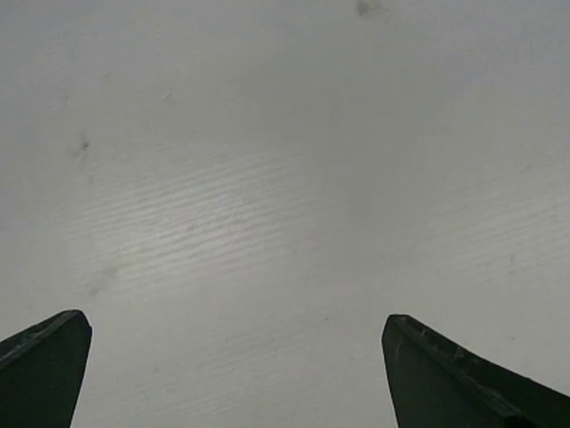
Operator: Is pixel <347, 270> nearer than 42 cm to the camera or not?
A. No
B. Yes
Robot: B
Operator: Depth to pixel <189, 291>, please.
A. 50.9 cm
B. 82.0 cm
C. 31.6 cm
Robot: C
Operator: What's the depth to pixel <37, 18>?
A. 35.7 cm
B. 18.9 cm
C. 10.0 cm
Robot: A
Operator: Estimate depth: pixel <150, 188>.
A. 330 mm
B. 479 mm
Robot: A
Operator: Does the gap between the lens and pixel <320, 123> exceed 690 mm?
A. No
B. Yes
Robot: A
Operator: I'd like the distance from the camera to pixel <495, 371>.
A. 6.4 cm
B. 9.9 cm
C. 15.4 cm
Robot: B
